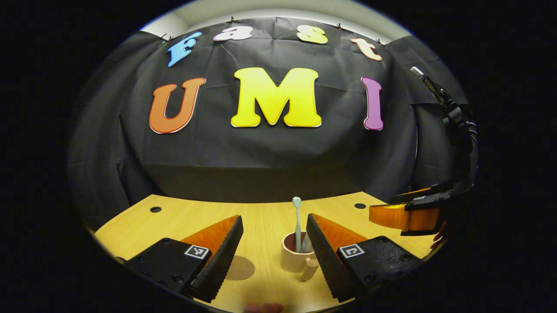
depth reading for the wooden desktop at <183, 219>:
34.8 centimeters
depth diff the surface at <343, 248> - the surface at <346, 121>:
-45.2 centimeters
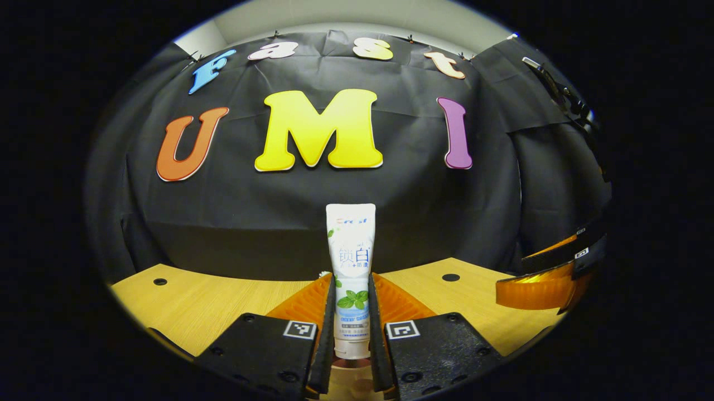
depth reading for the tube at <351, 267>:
12.5 centimeters
